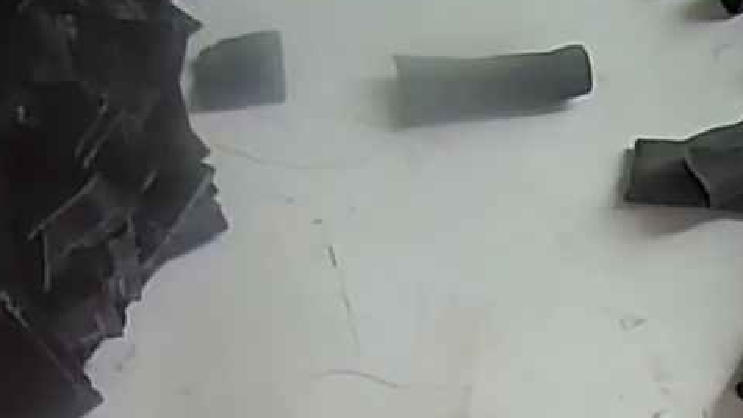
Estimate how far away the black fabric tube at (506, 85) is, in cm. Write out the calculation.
Endpoints: (398, 91), (592, 75)
Real span ≈ 10.8 cm
Apparent span = √((592 - 398)² + (91 - 75)²) = 195 px
Focal length ≈ 1010 px
Distance = focal length × real span / apparent span = 1010 × 10.8 / 195 = 55.9 cm
